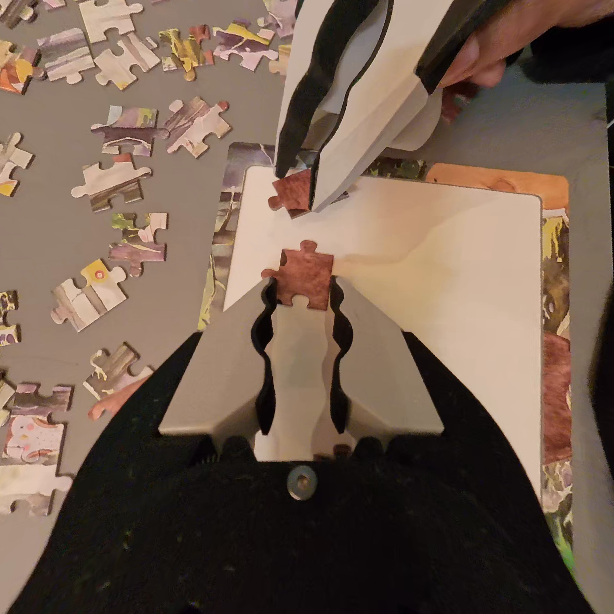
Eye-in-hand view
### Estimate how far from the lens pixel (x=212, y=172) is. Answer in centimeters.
16.5 centimeters

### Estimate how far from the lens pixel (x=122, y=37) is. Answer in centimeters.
17.7 centimeters

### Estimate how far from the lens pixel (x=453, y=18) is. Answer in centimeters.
7.8 centimeters

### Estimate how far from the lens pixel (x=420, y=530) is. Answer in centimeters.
4.4 centimeters

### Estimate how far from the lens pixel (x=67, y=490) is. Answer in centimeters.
14.0 centimeters

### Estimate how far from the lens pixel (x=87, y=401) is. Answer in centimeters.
14.6 centimeters

